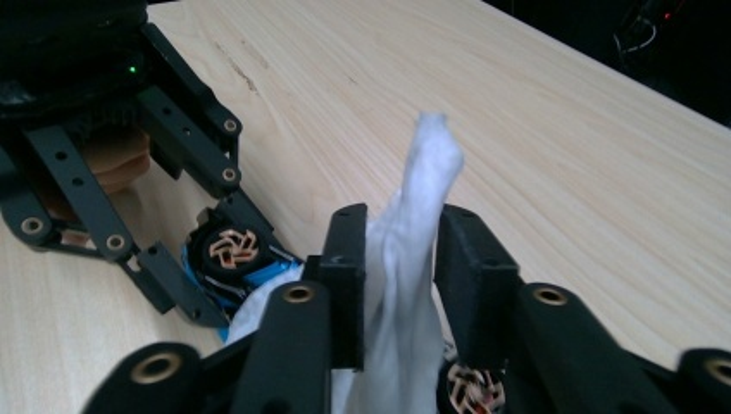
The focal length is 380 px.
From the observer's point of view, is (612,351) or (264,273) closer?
(612,351)

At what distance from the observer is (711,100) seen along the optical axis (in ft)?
4.630

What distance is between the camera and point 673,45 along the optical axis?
149.9cm

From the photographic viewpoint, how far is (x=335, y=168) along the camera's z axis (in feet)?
0.842

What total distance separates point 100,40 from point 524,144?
0.270m

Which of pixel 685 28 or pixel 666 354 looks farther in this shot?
pixel 685 28

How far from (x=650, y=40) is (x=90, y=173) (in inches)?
76.93

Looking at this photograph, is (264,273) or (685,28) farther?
(685,28)

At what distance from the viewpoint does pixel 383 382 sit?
8.9cm

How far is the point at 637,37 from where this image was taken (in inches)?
58.06

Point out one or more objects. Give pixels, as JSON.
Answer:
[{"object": "white wipe", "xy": [421, 199]}]

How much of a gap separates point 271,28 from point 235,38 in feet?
0.138

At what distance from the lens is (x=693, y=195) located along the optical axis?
0.267 meters

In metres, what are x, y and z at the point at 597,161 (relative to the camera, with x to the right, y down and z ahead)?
(0.177, -0.035, 0.284)

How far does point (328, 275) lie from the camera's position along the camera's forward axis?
72 millimetres

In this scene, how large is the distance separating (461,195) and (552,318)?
193 millimetres

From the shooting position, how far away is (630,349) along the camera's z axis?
0.187 meters

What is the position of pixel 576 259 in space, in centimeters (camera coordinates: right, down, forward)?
(12.5, 3.1, 22.1)
